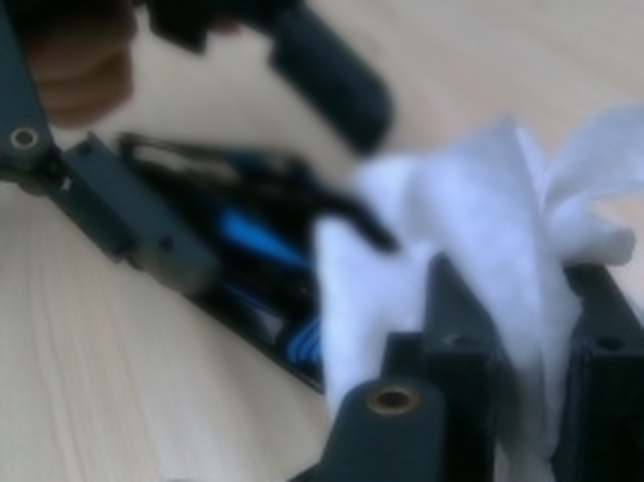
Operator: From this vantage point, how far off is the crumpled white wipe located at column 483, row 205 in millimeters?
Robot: about 90 millimeters
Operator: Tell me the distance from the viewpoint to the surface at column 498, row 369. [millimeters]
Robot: about 78 millimeters
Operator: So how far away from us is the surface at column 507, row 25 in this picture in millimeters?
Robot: about 313 millimeters
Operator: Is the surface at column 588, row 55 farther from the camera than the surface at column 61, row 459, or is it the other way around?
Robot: the surface at column 588, row 55
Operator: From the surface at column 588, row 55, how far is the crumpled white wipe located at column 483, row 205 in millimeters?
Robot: about 221 millimeters
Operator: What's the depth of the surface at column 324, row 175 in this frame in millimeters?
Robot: about 269 millimeters
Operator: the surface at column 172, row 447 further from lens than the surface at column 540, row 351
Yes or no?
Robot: yes
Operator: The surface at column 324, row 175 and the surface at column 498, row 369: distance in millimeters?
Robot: about 198 millimeters
